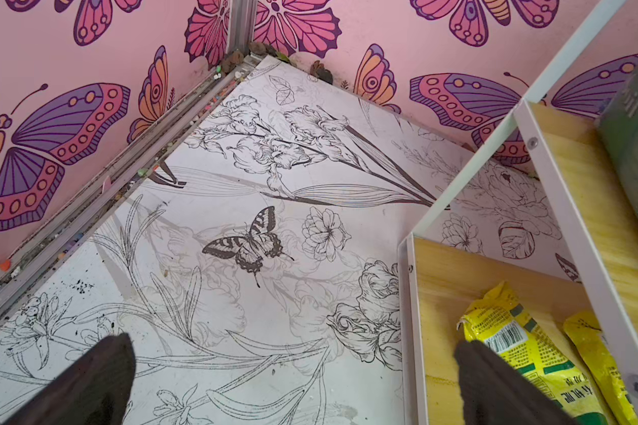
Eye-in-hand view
Forward distance along the tool axis, fingertips to the packets @ (513, 339)? A rough figure will do. Don't use digits.
=> twelve centimetres
Identify whether the packets @ (513, 339) is left or right of the gripper in the image.
=> right
